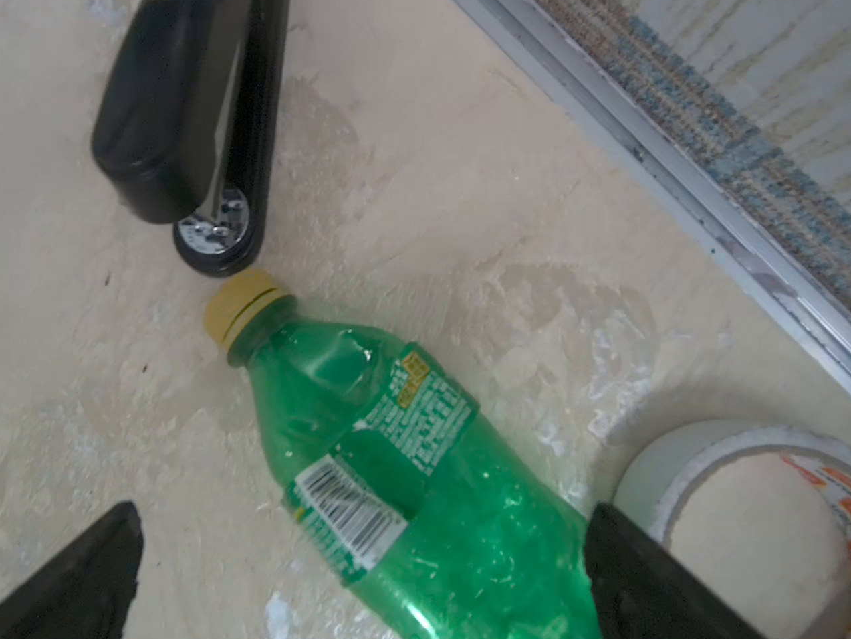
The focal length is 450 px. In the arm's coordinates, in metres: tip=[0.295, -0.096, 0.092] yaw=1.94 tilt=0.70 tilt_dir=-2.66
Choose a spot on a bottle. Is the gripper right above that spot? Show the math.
Bottle: pixel (428, 514)
Spot straight below the gripper: (374, 498)
Error right in the image ≈ 0.016 m
Error up in the image ≈ -0.005 m
Image right, in the arm's axes = (cos(yaw), sin(yaw)) = (cos(1.94), sin(1.94)) = (-0.361, 0.933)
Image up, in the arm's axes = (-sin(yaw), cos(yaw)) = (-0.933, -0.361)
Move = error right × image right + error up × image up = 0.016 × (-0.361, 0.933) + (-0.005) × (-0.933, -0.361) = (-0.001, 0.017) m
Target = tip + move = (0.295, -0.096) + (-0.001, 0.017) = (0.294, -0.079) m
Length of the move = √((-0.001)² + 0.017²) = 0.017 m
Lined up (within 0.02 m)? 0.017 < 0.02, so yes
